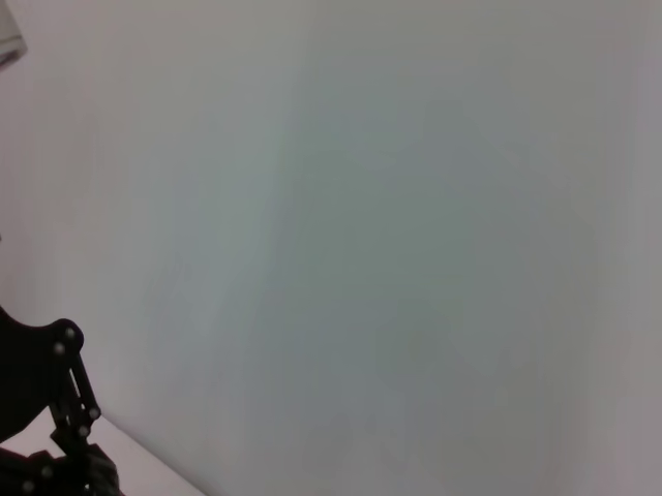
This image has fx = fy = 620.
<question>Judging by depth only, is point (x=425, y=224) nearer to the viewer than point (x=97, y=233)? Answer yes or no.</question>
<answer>yes</answer>
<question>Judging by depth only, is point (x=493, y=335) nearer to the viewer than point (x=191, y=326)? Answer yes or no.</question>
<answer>yes</answer>
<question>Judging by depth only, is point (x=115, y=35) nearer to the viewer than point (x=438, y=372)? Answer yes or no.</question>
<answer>no</answer>
